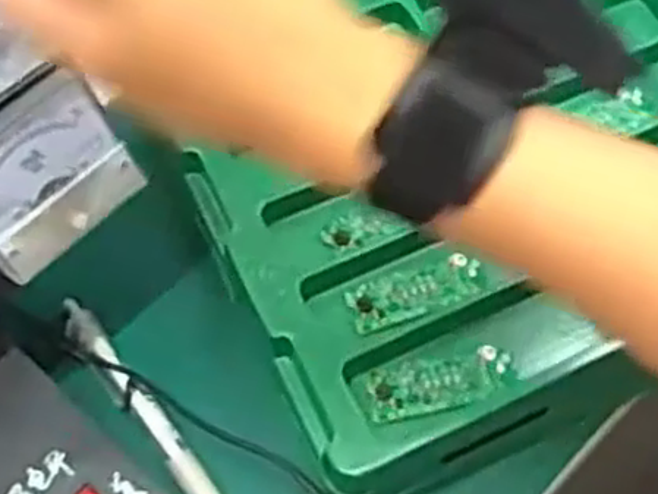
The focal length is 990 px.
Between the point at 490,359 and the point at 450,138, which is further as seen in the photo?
the point at 490,359

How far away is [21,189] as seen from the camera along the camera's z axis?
37.5cm

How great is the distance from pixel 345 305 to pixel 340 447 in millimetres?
65

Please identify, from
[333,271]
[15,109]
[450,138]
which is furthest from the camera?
[333,271]

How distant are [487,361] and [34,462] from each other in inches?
6.87

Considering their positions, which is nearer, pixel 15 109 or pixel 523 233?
pixel 523 233

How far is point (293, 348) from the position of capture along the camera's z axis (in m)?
0.393

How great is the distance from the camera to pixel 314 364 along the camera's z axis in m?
0.388

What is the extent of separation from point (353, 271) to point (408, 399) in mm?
62

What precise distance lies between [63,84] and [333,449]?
0.166 meters

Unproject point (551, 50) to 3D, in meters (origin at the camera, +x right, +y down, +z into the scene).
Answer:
(0.064, -0.056, 0.279)

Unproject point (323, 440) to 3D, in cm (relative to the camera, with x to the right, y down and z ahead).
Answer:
(-0.2, 7.3, 37.4)

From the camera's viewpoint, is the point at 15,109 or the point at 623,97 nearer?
the point at 15,109

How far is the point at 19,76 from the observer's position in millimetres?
349

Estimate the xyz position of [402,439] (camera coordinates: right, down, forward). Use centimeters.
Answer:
(2.8, 7.3, 37.4)

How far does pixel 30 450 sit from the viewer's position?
375 mm

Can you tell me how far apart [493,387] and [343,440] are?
63mm

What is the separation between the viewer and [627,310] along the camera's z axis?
280 mm

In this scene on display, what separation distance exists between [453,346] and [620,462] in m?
0.733

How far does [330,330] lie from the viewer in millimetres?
399

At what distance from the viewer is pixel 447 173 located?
0.908ft

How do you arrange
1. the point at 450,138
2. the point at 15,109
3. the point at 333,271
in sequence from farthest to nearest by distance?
the point at 333,271, the point at 15,109, the point at 450,138

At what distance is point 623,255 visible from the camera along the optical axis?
0.916 ft
